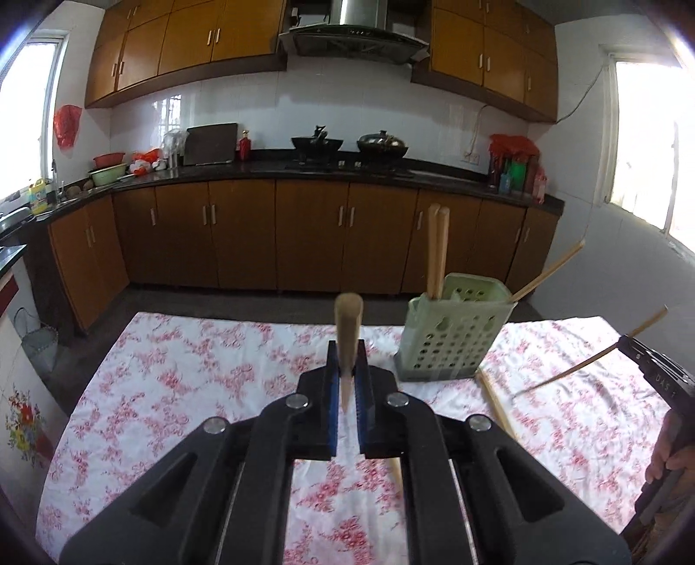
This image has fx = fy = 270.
[request] What is the depth value of pixel [378, 245]? Tell me briefly.
[reply] 147.8cm.
[request] What is the depth value of pixel [299, 161]? Tell me briefly.
[reply] 150.8cm.
[request] What is the depth value of pixel [538, 98]? Tell me briefly.
[reply] 118.4cm.
